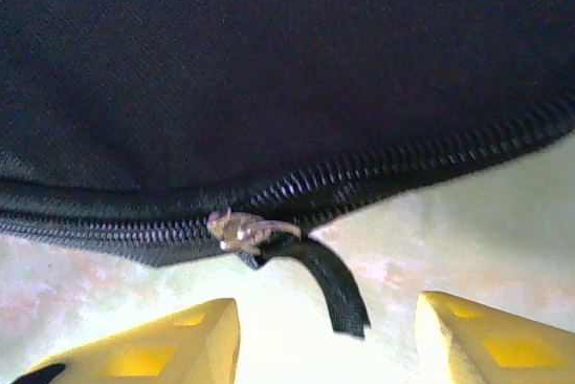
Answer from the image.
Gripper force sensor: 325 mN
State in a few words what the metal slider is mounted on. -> The black zipper
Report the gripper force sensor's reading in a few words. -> 325 mN
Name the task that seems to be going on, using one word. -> Zipping
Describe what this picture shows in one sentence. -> A yellow two-fingered gripper is positioned near a partly open zipper with a metal slider and a black pull strap on a piece of dark fabric, above a pale mottled surface.
How much left-right adjustment before the fingers are lined up with the slider at [237, 229], in cm? Roughly is fine. -> 2 cm left.
